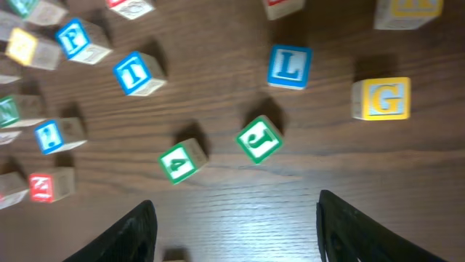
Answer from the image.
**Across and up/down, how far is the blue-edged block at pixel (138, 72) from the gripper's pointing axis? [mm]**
left 84 millimeters and up 30 millimeters

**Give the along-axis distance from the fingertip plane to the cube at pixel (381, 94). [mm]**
about 94 millimeters

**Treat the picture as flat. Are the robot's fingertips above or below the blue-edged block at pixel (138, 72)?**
below

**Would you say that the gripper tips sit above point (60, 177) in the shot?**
no

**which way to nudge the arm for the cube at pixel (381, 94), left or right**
right

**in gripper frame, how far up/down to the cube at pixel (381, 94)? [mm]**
up 24 millimeters

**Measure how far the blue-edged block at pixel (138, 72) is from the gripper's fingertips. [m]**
about 0.168 meters

